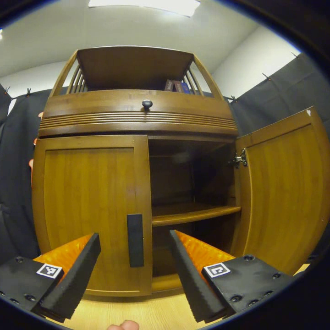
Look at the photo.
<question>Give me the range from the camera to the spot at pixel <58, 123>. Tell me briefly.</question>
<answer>11.4 inches from the camera.</answer>
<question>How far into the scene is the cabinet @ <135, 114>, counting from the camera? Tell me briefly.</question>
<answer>About 13.8 inches.</answer>
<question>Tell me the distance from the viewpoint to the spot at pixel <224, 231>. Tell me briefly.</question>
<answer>Maybe 17.7 inches.</answer>
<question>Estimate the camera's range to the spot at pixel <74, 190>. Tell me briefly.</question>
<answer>I'd estimate 10.7 inches.</answer>
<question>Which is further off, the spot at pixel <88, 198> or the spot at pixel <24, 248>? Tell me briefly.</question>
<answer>The more distant is the spot at pixel <24, 248>.</answer>
